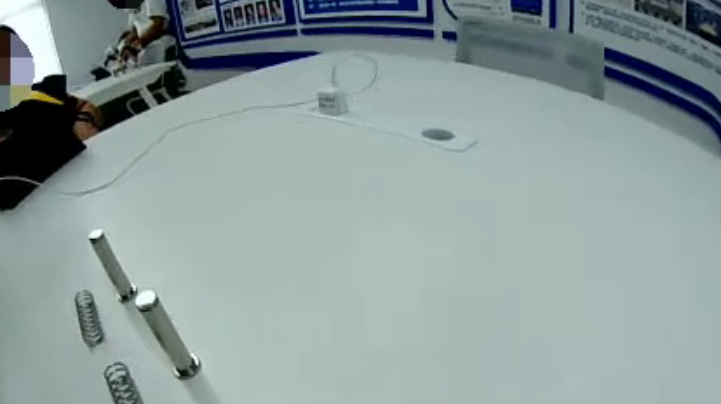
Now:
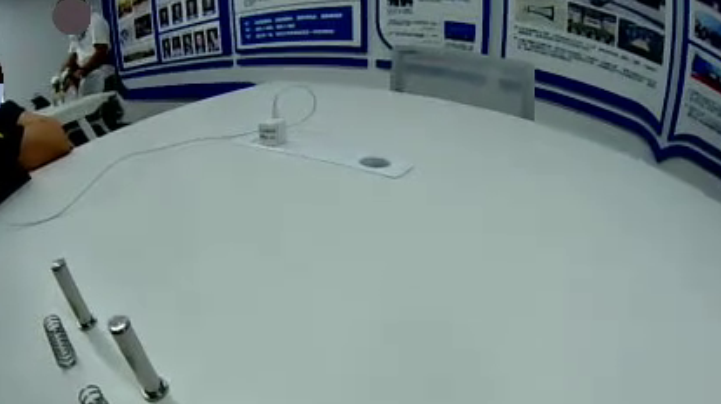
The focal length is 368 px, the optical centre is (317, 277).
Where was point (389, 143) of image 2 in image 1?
[453, 115]
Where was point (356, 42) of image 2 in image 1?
[421, 13]
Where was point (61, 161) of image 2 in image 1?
[114, 130]
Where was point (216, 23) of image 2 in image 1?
out of view
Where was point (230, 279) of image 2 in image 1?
[275, 254]
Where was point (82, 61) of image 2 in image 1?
[141, 33]
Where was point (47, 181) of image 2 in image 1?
[101, 151]
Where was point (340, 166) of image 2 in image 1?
[401, 137]
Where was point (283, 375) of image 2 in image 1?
[318, 363]
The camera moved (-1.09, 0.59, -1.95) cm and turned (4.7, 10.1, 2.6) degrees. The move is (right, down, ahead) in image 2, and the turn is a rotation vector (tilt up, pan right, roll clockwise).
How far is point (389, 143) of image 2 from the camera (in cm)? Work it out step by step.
In image 1: (453, 115)
Lens distortion: too large to triangulate
Estimated depth ≈ 52.8 cm
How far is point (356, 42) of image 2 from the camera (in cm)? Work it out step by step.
In image 1: (421, 13)
Lens distortion: too large to triangulate
Estimated depth ≈ 196.5 cm
